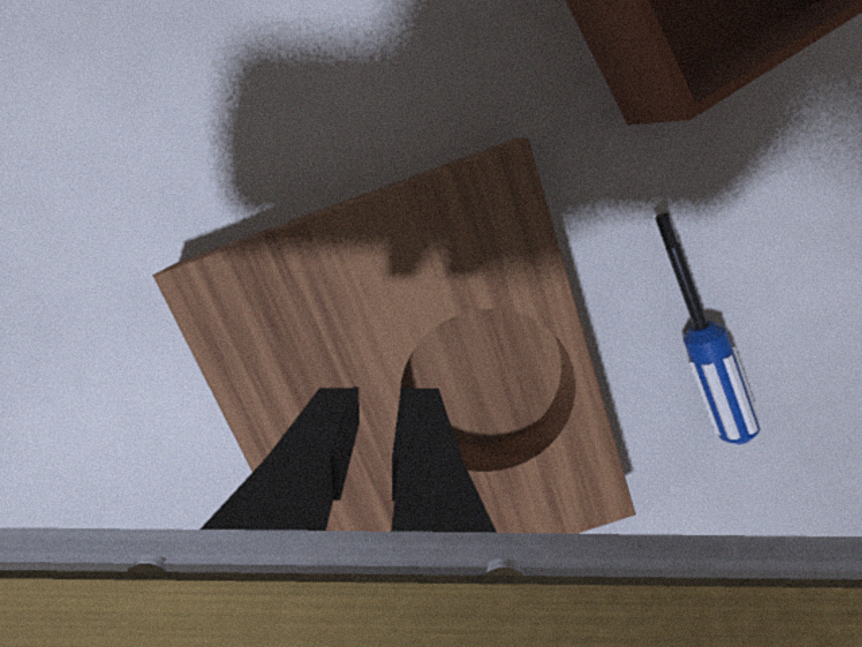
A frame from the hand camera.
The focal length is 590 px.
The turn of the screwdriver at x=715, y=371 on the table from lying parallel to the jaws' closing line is 64°.
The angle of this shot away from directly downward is 17°.
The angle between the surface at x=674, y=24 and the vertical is 90°.
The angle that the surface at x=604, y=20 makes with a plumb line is 0°.
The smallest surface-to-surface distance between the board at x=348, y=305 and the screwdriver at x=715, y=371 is 0.031 m.
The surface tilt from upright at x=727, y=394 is 83°.
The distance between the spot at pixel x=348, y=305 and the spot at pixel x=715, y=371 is 0.113 m.
